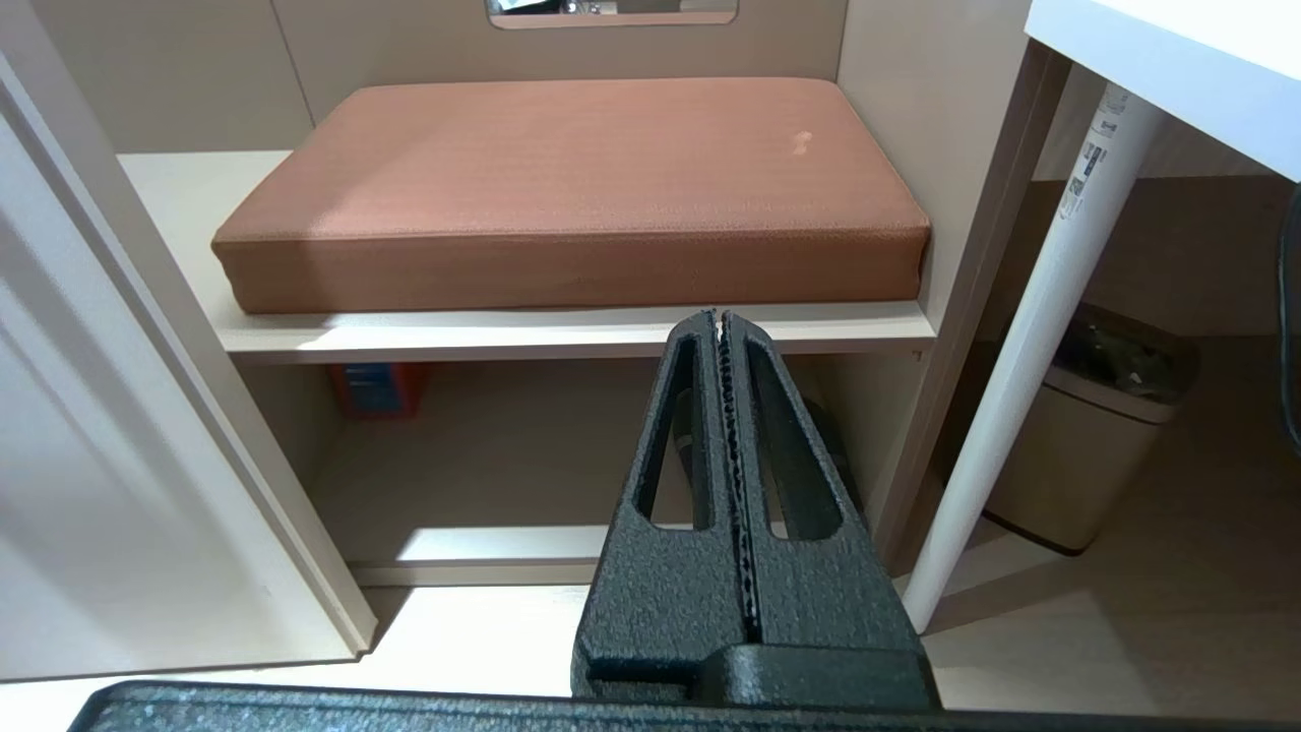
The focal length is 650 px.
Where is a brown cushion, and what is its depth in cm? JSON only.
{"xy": [653, 191], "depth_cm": 65.3}
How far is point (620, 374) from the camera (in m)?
1.113
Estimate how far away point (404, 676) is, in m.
0.810
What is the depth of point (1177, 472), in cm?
101.6
